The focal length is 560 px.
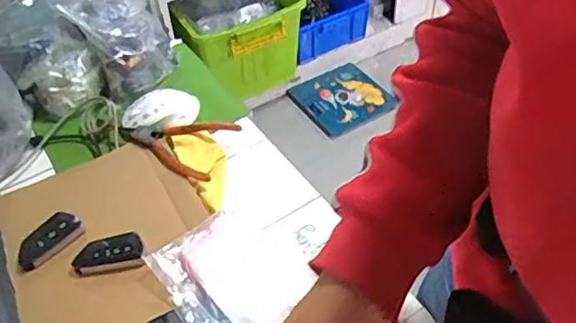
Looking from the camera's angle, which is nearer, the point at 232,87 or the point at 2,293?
the point at 2,293

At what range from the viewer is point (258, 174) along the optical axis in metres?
0.672

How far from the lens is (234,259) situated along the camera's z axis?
0.581 metres

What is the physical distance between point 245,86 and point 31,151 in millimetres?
984

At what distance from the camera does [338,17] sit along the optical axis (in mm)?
1739

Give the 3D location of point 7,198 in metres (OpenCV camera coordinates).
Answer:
(-0.320, 0.042, 0.645)

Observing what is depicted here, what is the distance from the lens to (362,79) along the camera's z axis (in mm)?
1826

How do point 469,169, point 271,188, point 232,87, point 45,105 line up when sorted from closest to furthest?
point 469,169, point 271,188, point 45,105, point 232,87

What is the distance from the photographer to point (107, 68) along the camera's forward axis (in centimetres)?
74.8

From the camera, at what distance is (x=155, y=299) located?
0.552 m

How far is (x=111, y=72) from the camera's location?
0.750 metres

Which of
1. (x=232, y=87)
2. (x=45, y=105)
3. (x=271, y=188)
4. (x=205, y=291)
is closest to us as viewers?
(x=205, y=291)

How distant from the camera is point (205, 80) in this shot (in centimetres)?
86.1

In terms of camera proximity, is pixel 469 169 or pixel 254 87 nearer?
pixel 469 169

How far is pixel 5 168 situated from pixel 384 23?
1440 millimetres

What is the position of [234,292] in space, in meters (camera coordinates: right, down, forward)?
(-0.053, 0.129, 0.552)

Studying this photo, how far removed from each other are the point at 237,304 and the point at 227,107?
414 mm

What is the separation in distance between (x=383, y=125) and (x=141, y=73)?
42.24 inches

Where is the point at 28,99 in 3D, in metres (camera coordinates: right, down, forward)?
(-0.348, -0.084, 0.757)

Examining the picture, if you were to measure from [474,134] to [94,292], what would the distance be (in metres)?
0.404

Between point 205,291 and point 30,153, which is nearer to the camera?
point 205,291

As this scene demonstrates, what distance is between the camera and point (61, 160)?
27.39 inches

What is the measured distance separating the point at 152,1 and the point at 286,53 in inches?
35.64
